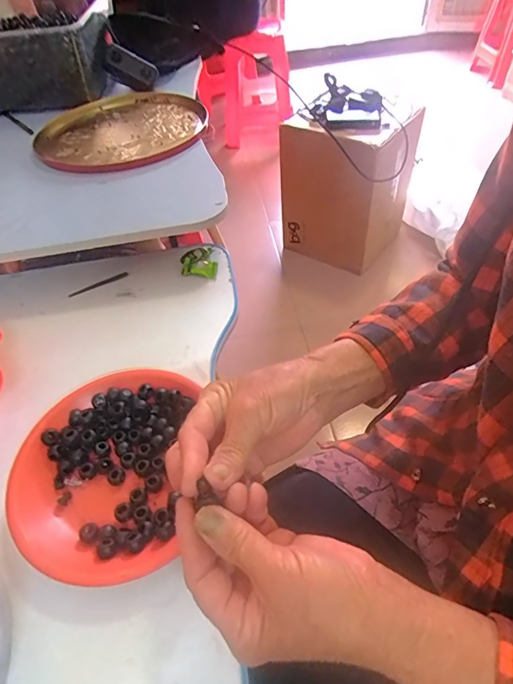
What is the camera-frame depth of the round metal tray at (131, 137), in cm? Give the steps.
Opposite edges: (33, 151), (208, 114)
True size across the view ≈ 32.6 cm
Apparent size = √((208 - 33)² + (151 - 114)²) = 179 px
Focal length ≈ 430 px
Distance from the camera = focal length × true size / apparent size = 430 × 32.6 / 179 = 78.3 cm
